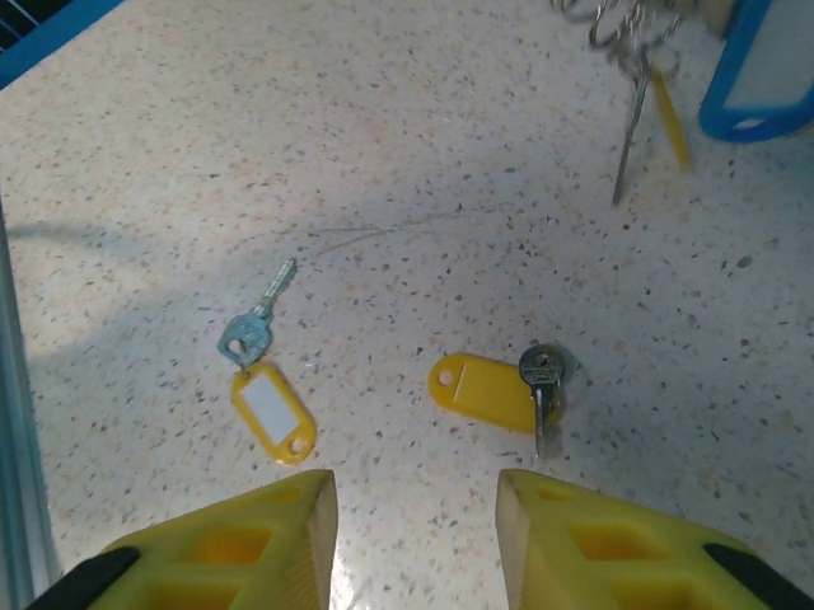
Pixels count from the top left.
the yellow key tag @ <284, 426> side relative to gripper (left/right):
left
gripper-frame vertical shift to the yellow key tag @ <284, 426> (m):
down by 0.059
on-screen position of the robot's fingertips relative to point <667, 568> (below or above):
above
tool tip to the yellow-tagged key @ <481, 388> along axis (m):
0.084
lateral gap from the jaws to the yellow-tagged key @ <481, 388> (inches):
right by 1.0
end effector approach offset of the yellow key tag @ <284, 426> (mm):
91
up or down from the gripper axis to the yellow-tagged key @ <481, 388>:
down
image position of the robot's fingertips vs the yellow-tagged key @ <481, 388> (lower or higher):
lower
